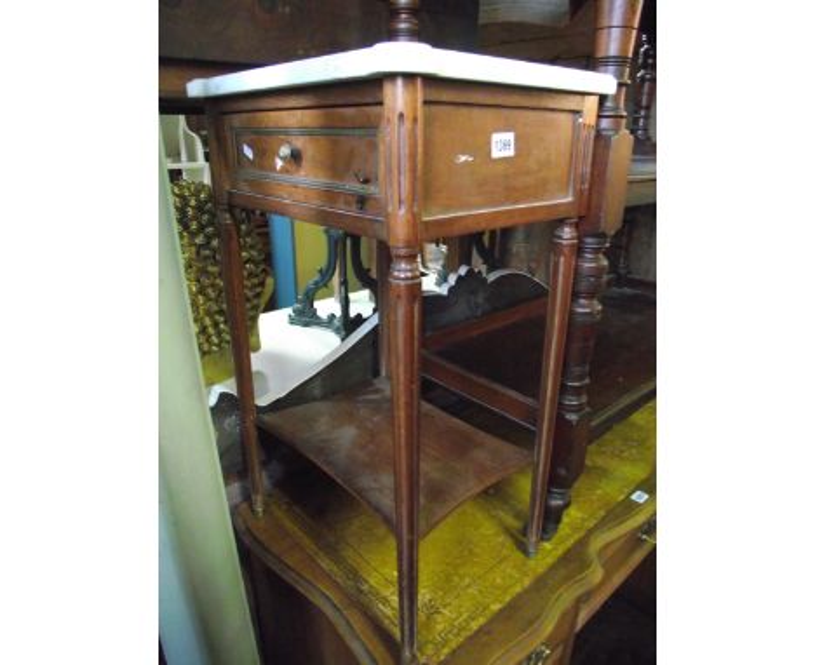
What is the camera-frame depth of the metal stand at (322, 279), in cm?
136.3
